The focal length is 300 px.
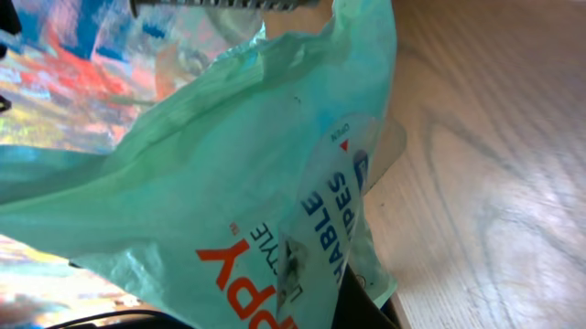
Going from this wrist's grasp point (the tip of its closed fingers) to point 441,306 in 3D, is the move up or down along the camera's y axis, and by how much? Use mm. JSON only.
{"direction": "down", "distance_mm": 96}

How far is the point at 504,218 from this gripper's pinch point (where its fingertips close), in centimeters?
20.1

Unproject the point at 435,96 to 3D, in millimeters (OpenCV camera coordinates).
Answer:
(135, -62, 274)

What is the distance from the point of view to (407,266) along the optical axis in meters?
0.31

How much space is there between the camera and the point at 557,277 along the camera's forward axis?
18.9 cm

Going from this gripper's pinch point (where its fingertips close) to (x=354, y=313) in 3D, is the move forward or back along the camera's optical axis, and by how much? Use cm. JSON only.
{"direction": "back", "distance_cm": 3.6}

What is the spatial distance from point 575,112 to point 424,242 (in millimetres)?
159

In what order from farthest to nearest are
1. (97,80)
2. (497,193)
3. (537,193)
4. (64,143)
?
(64,143) → (97,80) → (497,193) → (537,193)

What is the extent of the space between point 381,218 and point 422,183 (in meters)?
0.08

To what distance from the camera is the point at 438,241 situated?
27.3 cm

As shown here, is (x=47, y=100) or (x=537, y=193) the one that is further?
(x=47, y=100)

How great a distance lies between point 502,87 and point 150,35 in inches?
37.03

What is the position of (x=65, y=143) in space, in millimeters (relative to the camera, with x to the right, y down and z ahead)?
(-881, -79, 1152)

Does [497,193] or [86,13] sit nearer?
[497,193]

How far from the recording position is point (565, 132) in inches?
7.26

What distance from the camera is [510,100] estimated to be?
214mm

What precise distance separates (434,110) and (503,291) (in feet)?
0.52

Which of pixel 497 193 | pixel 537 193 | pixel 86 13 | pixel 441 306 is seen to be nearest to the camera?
pixel 537 193

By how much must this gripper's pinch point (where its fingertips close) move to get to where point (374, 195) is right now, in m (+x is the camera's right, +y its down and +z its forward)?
(0.101, 0.004, 0.264)

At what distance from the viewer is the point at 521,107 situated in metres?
0.21

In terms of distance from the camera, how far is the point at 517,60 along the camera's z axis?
20.9 cm

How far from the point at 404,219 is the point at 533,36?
190 millimetres

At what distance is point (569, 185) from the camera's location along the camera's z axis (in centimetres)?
18.3

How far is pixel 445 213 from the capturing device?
0.871 ft

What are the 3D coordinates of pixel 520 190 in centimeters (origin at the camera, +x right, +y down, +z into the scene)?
(16.3, 1.9, 20.8)

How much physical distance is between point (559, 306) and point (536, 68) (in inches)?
6.16

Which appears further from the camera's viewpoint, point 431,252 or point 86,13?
point 86,13
